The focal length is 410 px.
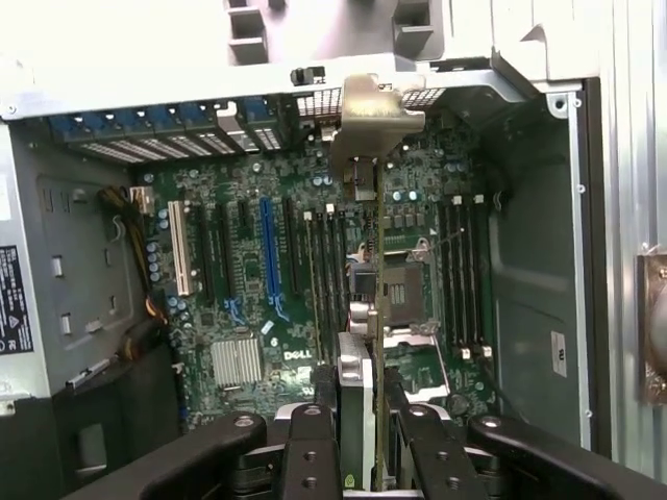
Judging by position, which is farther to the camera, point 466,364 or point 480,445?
point 466,364

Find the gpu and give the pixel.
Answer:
[376,301]

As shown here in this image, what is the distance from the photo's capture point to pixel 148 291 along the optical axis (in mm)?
381

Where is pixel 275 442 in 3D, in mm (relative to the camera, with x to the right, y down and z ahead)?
(-14, 46, 100)

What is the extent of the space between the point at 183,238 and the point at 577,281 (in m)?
0.315

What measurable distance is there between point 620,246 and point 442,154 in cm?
21.9

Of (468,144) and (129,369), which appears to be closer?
(129,369)

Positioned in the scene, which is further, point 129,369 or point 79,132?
point 129,369

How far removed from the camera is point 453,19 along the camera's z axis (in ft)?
1.304

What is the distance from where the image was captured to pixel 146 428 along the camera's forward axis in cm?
31.3

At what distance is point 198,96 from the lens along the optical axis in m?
0.230

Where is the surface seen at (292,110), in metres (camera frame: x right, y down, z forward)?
(-0.031, -0.112, 0.319)

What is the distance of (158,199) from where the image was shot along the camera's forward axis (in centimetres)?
38.2

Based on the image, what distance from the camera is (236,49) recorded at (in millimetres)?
363

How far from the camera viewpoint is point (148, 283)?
0.381 m

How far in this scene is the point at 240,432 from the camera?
0.094 metres

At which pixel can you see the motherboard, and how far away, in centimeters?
(251, 301), 39.0 centimeters

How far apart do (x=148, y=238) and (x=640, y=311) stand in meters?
0.506

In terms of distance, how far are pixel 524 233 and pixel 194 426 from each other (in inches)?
13.72
